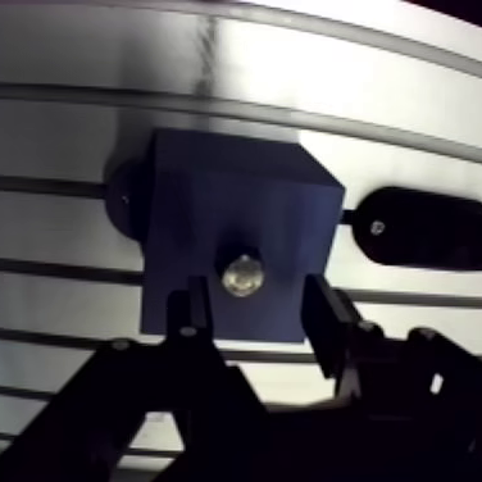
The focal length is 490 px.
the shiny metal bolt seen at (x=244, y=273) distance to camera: 186 millimetres.
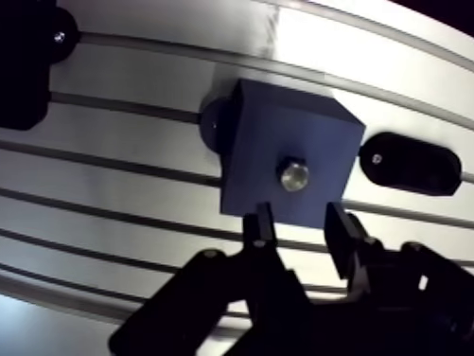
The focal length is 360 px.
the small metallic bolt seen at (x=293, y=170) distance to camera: 204 millimetres.
